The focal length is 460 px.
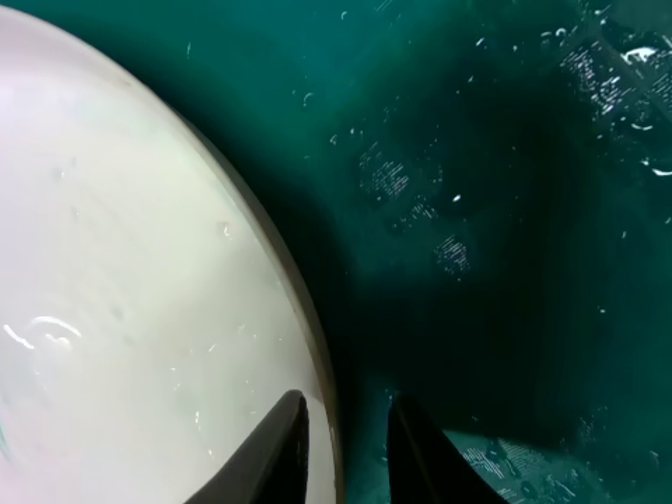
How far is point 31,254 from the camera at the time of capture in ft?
0.415

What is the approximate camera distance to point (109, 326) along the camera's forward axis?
0.121 metres

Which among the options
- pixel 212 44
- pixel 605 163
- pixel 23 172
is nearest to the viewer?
pixel 605 163

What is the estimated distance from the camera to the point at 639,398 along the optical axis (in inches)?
3.36

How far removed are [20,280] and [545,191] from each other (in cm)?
13.9

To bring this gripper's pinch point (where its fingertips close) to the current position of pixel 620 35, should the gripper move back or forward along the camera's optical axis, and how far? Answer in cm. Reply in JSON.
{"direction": "back", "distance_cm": 2.0}

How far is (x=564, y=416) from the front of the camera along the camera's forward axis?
9.1 centimetres

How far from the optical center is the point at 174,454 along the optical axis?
124mm

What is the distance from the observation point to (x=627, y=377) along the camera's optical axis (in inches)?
3.36

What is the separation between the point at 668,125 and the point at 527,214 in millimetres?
27

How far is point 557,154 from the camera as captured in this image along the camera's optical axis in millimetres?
81

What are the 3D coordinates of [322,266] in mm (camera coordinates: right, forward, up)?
(-3, 102, -3)

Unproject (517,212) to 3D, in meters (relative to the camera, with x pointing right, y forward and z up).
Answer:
(0.035, 0.086, 0.008)

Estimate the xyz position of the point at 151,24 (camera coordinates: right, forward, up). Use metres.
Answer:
(-0.042, 0.103, 0.052)

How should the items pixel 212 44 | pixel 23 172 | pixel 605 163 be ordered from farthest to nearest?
pixel 23 172
pixel 212 44
pixel 605 163

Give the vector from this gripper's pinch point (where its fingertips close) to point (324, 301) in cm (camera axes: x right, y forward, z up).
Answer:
(-0.5, 0.9, 2.3)

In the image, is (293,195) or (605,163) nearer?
(605,163)

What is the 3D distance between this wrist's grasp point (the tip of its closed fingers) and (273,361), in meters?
0.022

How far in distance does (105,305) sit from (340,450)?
0.071m

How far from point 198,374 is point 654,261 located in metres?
0.103

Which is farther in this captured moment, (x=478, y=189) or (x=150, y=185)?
(x=150, y=185)

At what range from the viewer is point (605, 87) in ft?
0.252

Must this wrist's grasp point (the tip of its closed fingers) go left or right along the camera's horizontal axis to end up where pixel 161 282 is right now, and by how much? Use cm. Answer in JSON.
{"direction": "left", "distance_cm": 4.5}

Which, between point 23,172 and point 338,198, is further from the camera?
point 23,172

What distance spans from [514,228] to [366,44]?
46 millimetres

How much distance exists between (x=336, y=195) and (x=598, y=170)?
5.0cm

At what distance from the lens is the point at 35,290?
12.9 centimetres
